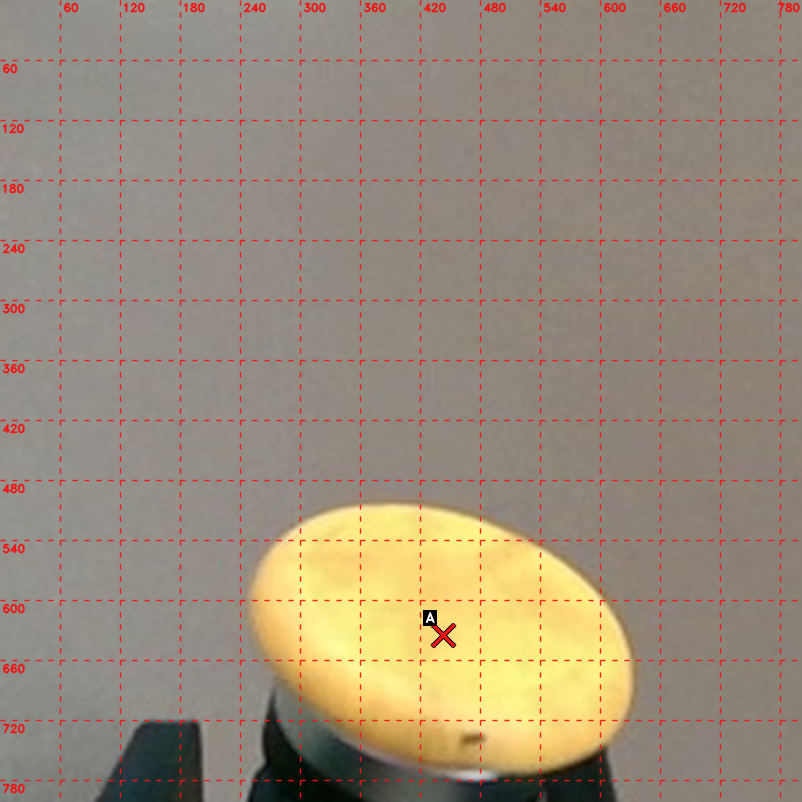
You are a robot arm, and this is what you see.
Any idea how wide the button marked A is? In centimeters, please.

3.7 centimeters

